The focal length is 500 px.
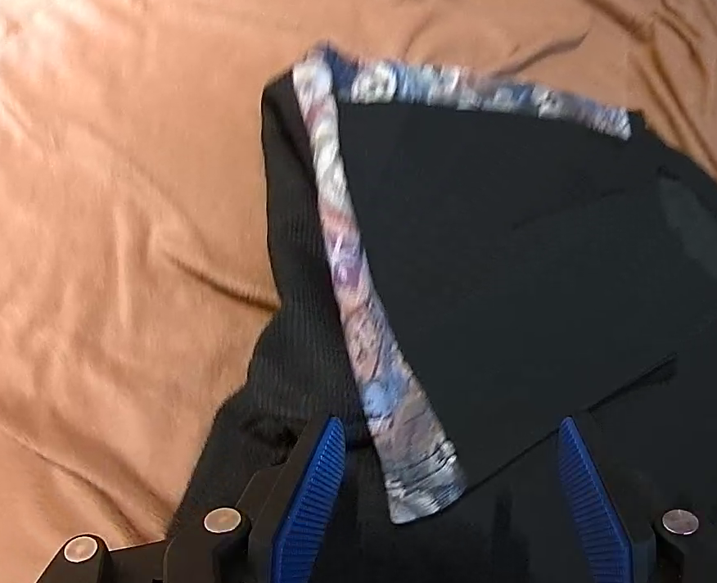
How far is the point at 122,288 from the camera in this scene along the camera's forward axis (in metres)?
0.18

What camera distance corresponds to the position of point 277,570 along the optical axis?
2.75 inches

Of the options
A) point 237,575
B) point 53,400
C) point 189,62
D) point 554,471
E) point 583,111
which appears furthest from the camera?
point 583,111

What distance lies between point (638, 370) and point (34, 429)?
0.25 meters

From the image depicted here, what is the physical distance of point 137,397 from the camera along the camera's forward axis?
6.41 inches

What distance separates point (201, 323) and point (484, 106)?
17.9 centimetres

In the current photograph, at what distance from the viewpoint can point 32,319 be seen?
162 millimetres

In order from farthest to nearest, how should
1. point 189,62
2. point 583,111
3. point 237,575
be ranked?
point 583,111 → point 189,62 → point 237,575

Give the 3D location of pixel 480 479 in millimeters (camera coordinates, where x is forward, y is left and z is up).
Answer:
(172, -43, -69)

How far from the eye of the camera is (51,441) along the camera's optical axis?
0.483ft

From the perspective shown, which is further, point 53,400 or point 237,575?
point 53,400

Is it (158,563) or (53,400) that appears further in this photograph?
(53,400)

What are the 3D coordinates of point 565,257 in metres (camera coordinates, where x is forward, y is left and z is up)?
(0.220, -0.095, 0.016)

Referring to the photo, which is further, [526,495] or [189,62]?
[189,62]

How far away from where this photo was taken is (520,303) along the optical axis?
0.668 feet

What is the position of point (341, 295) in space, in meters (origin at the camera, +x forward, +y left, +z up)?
(0.178, 0.006, -0.001)

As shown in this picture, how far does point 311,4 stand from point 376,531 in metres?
0.26

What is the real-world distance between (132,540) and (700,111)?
0.42m

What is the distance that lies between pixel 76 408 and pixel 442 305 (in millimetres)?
143

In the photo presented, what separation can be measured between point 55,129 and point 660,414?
0.31 m

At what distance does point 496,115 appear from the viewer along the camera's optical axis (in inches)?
9.76

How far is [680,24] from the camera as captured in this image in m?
0.31

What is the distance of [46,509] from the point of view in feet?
0.46
